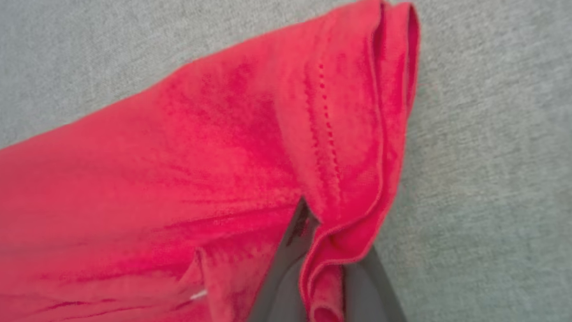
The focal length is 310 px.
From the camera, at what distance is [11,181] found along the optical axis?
17.4cm

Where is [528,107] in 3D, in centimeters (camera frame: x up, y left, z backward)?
(1.6, -7.2, -8.7)

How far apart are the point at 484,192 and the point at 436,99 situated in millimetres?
33

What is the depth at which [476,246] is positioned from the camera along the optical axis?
92 mm

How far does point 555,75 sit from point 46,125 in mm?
223

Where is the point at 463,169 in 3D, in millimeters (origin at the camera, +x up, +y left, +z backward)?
(-3, -56, -94)

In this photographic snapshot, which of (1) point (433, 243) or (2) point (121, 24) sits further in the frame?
(2) point (121, 24)

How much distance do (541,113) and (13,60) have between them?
0.263m

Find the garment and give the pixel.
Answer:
(175, 164)

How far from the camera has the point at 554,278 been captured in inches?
3.29

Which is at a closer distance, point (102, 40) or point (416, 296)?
point (416, 296)

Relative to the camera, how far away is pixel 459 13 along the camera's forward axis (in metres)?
0.095

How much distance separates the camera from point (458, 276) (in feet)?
0.308

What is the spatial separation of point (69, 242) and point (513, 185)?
7.27 inches

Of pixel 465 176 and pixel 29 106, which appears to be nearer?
pixel 465 176

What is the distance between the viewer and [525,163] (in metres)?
0.087

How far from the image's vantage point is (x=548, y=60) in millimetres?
85

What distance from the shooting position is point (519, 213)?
8.7 centimetres
